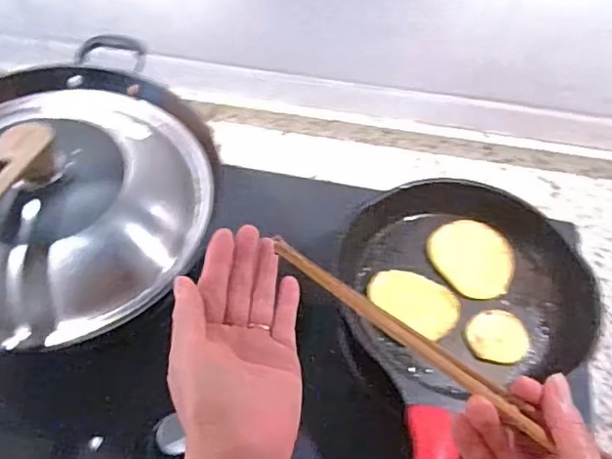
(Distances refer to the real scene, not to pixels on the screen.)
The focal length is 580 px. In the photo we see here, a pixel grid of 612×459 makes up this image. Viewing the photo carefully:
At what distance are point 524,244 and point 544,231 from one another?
0.024 meters

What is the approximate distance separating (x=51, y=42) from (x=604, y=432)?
842mm

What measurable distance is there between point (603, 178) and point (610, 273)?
155 millimetres

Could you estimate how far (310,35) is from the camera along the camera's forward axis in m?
0.736

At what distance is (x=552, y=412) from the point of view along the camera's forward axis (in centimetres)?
34.4

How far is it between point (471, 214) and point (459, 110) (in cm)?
18.7

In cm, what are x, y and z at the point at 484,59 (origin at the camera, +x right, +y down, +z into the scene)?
(21.4, -20.5, 71.1)

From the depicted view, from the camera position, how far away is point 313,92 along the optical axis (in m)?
0.800

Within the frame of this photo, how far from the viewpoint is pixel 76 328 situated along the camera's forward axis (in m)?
0.530

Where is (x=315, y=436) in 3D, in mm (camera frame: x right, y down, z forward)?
(10, 215, 604)

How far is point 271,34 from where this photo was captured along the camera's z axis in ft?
2.448

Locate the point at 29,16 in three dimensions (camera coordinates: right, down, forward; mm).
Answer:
(-376, -290, 763)

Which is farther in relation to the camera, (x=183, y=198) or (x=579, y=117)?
(x=579, y=117)

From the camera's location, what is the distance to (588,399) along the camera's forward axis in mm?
649

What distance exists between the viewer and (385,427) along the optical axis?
603 mm

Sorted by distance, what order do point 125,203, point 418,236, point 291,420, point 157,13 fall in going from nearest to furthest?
point 291,420 → point 125,203 → point 418,236 → point 157,13

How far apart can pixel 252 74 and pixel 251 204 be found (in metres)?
0.179

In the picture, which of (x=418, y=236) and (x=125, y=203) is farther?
(x=418, y=236)

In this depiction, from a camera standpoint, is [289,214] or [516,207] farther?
[289,214]

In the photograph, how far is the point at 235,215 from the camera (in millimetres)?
796

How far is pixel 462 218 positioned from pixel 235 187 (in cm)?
30.3

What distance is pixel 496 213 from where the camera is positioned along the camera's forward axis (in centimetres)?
64.1

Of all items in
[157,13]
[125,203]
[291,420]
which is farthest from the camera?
[157,13]
